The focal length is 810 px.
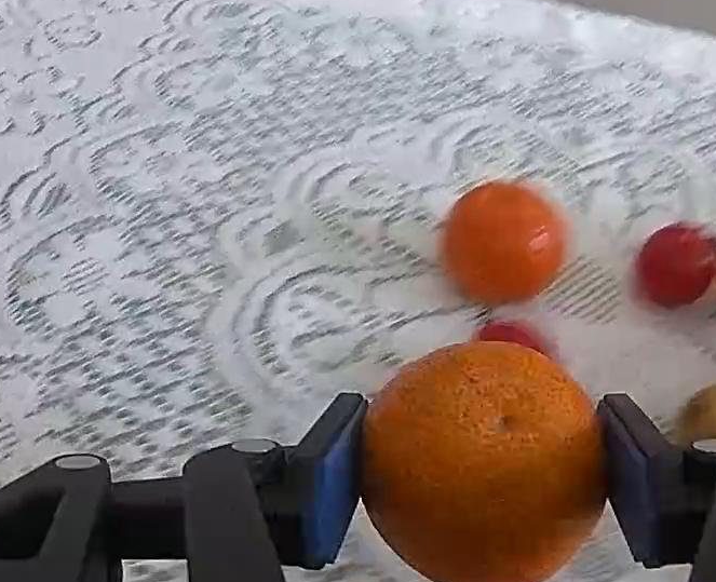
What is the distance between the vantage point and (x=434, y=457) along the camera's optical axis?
0.403ft

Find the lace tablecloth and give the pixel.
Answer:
[54,171]

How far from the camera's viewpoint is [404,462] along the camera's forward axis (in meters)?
0.12

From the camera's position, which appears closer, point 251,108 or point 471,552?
point 471,552

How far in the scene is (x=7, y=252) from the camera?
28.3cm

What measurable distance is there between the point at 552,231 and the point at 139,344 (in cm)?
14.4

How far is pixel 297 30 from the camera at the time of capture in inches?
16.94

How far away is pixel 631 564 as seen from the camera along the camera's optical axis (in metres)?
0.21

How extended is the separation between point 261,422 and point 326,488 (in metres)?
0.13

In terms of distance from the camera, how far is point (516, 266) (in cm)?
26.5

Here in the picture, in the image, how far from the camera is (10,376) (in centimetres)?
24.2

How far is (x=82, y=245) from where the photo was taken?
0.29 m

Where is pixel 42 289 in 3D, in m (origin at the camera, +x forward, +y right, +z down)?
(0.271, -0.112, 0.001)

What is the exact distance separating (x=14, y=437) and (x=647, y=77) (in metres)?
0.38

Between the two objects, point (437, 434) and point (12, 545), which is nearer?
point (12, 545)

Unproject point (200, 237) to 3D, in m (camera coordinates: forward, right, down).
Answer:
(0.299, -0.059, -0.019)

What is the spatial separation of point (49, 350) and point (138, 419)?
0.141 ft

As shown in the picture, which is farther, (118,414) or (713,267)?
(713,267)
